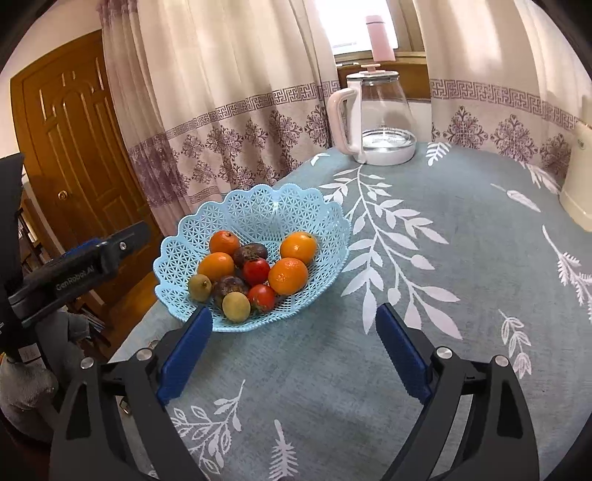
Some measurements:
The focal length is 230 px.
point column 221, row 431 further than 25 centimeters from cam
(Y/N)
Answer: N
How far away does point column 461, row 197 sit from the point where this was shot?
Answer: Maybe 28.0 centimeters.
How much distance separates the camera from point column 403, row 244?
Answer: It's about 24.7 centimeters away.
